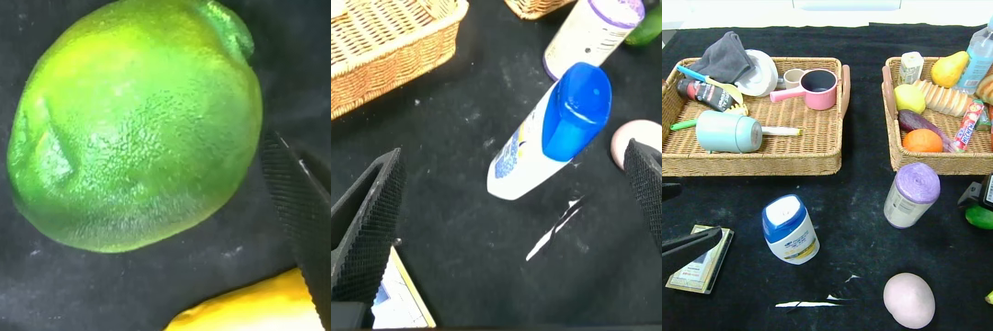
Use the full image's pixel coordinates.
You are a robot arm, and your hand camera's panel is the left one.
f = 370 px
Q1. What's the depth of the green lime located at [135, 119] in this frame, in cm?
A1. That's 7.6 cm.

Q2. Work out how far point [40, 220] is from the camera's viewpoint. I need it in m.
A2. Estimated at 0.093 m.

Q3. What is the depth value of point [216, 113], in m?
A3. It's about 0.079 m away.

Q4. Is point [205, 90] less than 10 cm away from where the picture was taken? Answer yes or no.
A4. yes

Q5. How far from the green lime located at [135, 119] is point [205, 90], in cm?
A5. Around 1.5 cm.

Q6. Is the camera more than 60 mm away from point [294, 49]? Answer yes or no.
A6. yes

